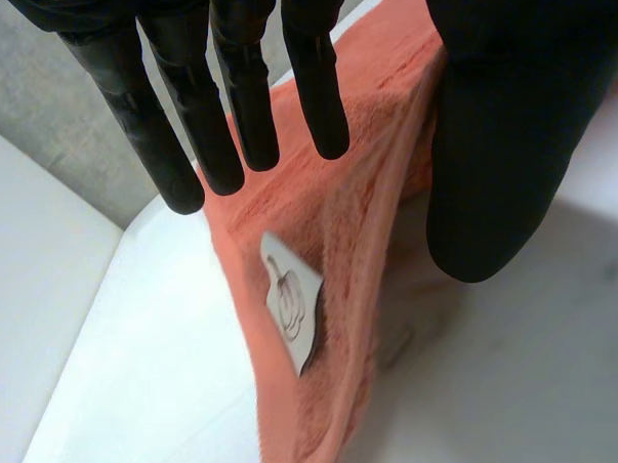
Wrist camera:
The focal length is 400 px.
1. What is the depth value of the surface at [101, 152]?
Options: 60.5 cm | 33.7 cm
60.5 cm
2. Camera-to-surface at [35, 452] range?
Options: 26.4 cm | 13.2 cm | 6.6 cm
26.4 cm
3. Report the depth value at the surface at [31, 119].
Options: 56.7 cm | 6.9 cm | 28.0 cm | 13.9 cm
56.7 cm
